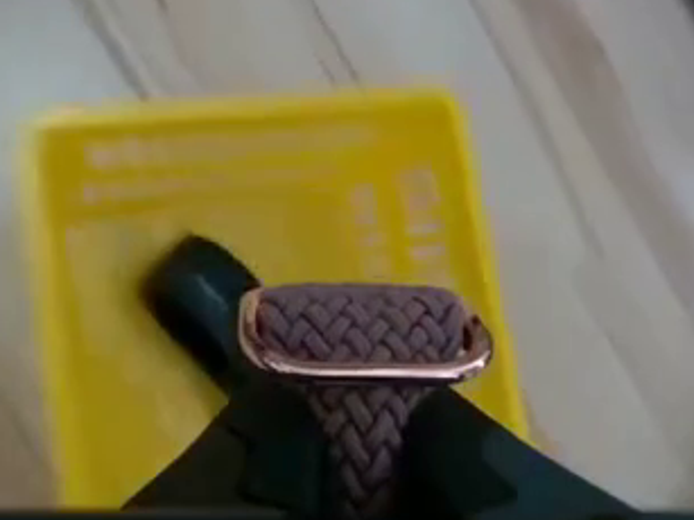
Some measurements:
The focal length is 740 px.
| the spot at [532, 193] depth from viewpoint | 11.1in. |
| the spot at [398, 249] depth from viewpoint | 8.5in. |
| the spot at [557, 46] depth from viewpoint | 11.7in. |
